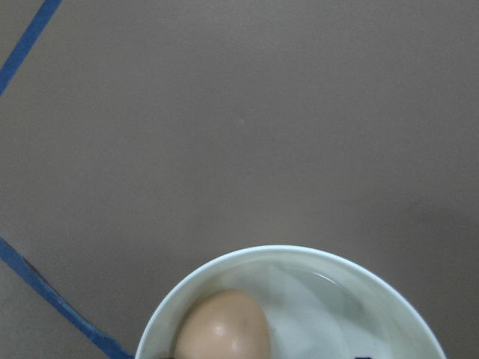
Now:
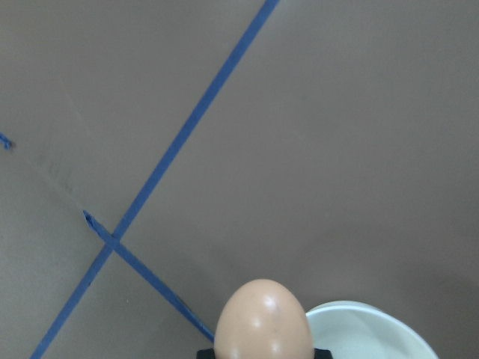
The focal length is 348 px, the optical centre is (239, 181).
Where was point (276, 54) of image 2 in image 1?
out of view
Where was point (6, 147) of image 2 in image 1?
out of view
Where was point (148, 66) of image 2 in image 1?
out of view
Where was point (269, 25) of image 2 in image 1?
out of view
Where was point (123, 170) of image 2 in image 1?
out of view
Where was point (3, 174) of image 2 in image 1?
out of view
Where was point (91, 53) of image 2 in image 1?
out of view
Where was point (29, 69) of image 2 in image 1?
out of view
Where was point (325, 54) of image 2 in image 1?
out of view
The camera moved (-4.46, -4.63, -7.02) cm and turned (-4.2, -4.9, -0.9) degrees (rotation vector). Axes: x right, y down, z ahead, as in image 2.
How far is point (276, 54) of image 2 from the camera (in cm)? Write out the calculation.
In image 1: out of view, so can't triangulate
Estimated depth ≈ 26.1 cm
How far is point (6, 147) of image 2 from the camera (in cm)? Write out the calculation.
In image 1: out of view, so can't triangulate
Estimated depth ≈ 32.0 cm
